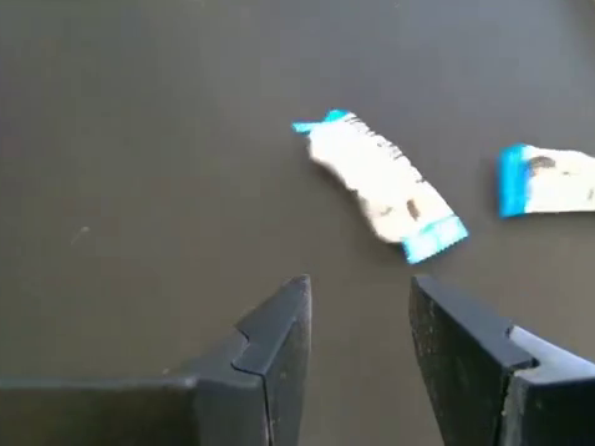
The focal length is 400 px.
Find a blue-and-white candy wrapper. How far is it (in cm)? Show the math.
Location: (412, 219)
Opposite edges: (358, 198), (406, 158)
Span in the image = √((406 − 358)² + (198 − 158)²) = 62 px
True span ≈ 2.9 cm
Distance = focal length × true span / span in the image = 400 × 2.9 / 62 = 18.7 cm
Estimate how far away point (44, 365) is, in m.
0.188
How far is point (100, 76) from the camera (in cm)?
23.3
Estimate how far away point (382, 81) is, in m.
0.220
